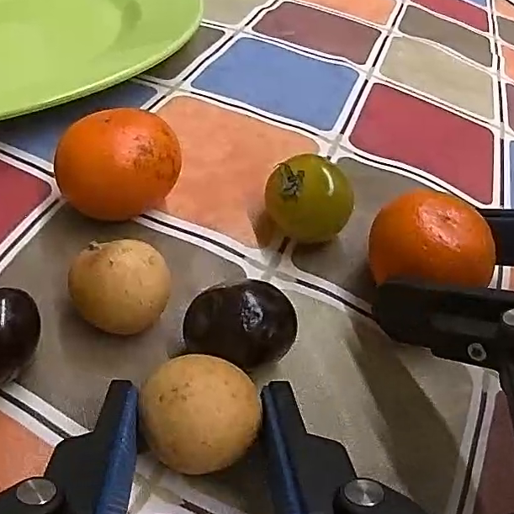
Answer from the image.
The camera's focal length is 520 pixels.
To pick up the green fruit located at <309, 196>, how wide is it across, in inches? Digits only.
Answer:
1.1
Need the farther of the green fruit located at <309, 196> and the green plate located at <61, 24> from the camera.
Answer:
green plate
